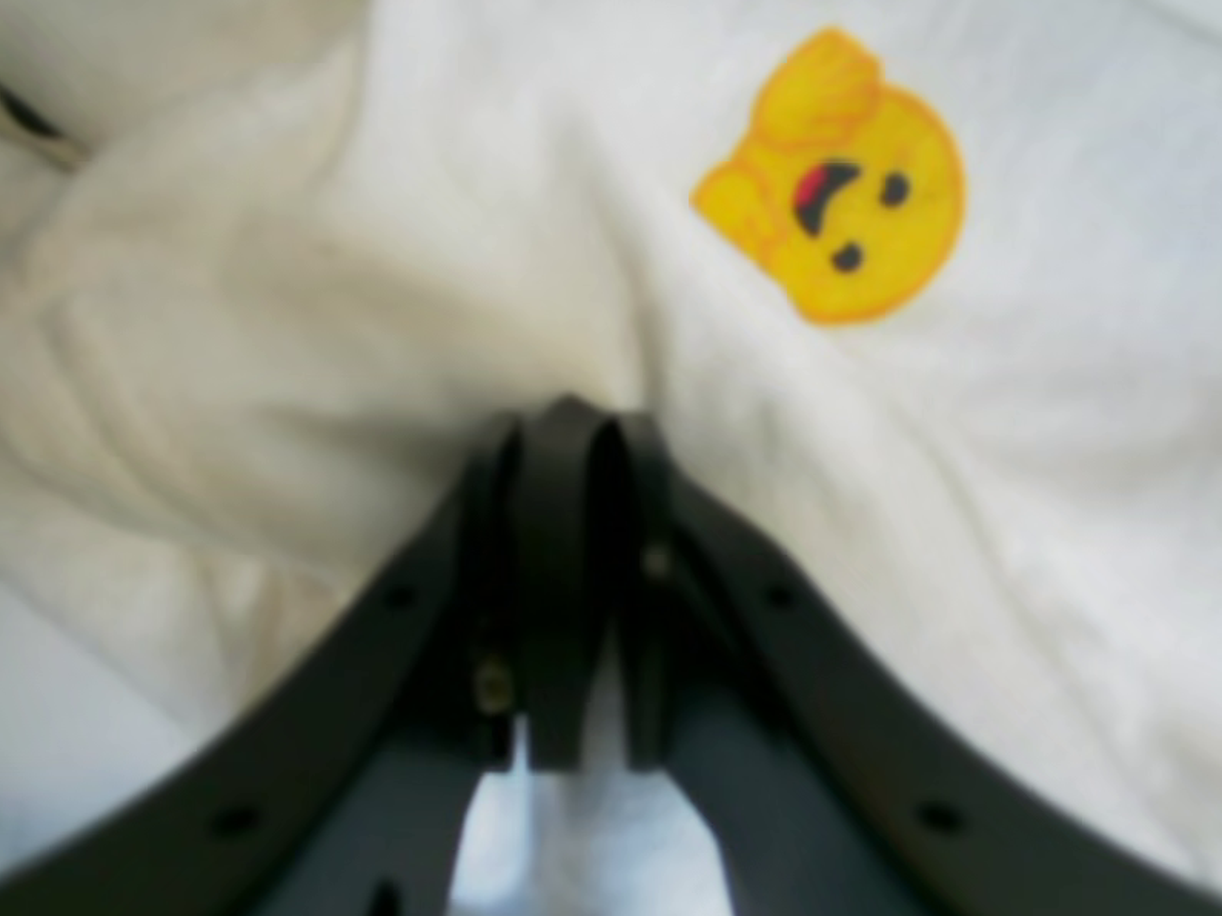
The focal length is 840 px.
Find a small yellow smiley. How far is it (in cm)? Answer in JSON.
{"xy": [832, 197], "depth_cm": 11.8}
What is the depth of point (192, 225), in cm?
12.6
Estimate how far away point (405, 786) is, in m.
0.073
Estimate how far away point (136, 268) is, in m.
0.127
